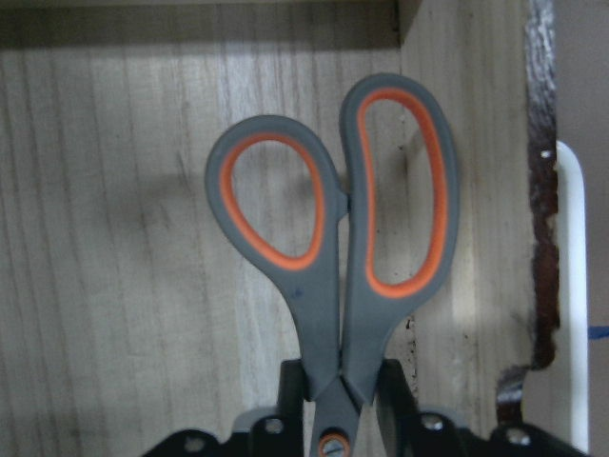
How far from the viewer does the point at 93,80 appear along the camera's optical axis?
0.168m

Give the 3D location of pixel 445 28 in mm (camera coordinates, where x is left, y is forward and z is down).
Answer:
(-46, 149, -67)

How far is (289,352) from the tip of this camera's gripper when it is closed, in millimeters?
34

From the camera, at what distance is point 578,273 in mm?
163

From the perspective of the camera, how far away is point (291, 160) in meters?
0.179

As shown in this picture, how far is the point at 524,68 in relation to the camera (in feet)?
0.388

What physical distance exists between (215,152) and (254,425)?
0.079m

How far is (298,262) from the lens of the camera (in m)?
0.136

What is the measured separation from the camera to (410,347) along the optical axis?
0.195 metres

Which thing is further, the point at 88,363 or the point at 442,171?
the point at 88,363

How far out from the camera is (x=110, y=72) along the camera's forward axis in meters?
0.168

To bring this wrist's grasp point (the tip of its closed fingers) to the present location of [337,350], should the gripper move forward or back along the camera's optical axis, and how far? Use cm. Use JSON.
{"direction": "back", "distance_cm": 2.0}

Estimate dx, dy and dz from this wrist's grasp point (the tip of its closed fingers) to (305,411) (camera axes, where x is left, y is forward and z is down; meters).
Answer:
(0.012, 0.006, 0.010)

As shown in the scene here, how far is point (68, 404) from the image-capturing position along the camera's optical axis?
0.179 metres

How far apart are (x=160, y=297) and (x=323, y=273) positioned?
79 millimetres

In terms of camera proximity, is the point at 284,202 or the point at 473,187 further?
the point at 284,202

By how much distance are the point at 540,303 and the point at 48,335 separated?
179 mm

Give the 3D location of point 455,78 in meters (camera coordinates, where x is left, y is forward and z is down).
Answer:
(-0.049, 0.148, -0.050)

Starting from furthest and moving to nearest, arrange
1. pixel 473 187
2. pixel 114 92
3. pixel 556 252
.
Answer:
pixel 114 92, pixel 473 187, pixel 556 252

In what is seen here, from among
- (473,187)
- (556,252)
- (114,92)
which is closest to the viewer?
(556,252)

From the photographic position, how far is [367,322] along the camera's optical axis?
0.451ft

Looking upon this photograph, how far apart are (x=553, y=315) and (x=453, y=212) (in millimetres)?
41

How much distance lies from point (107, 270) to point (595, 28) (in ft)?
1.079

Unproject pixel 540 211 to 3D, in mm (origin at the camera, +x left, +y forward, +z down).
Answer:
(-64, 122, -4)

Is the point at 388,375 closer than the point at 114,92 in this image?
Yes

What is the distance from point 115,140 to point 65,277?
58 mm

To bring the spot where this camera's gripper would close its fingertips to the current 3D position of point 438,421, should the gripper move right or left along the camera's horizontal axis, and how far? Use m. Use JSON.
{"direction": "right", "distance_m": 0.022}
